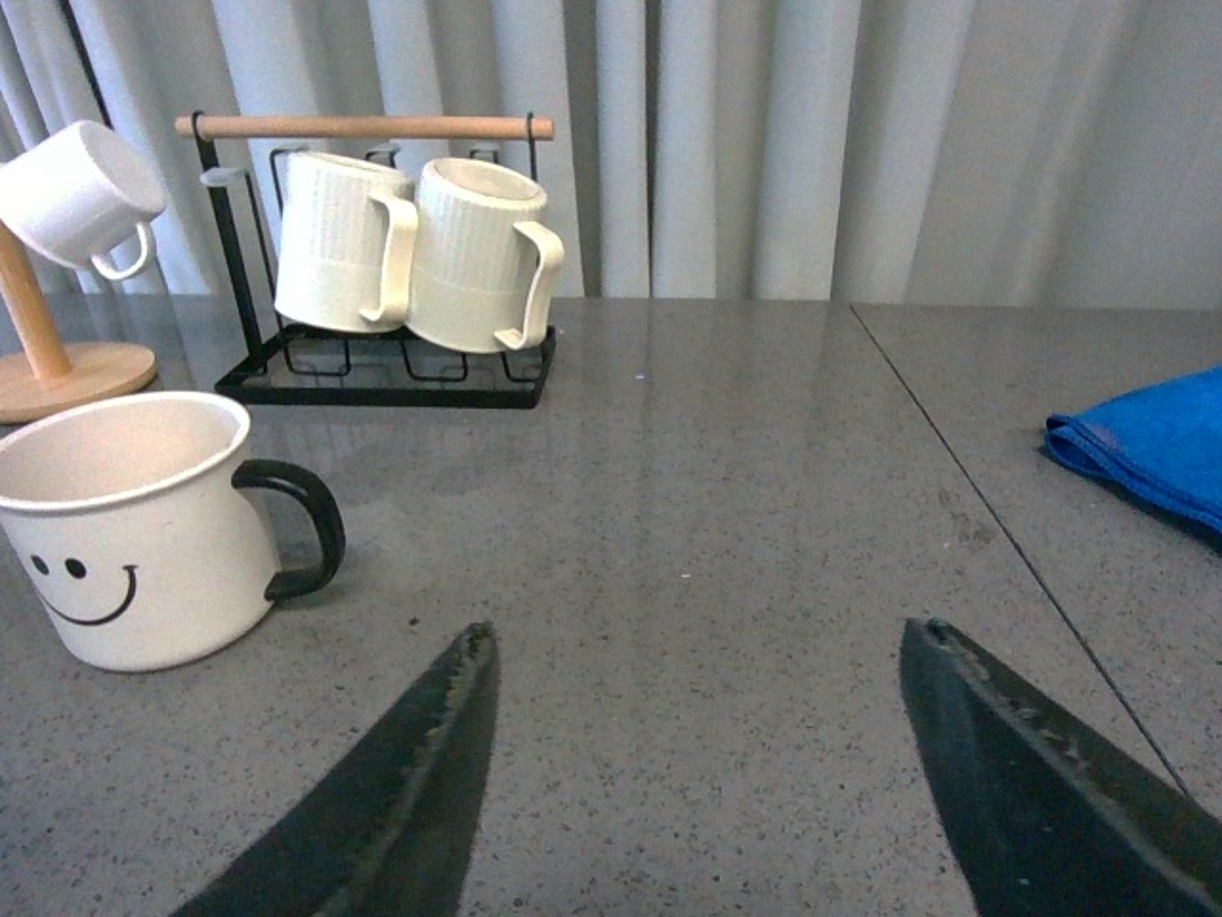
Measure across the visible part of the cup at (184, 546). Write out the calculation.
True size ≈ 11.6 cm
Edges: (112, 400), (232, 641)
Size in the image = √((232 − 112)² + (641 − 400)²) = 269 px
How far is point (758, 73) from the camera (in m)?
0.67
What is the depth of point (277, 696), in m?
0.30
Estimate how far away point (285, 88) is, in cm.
64.9
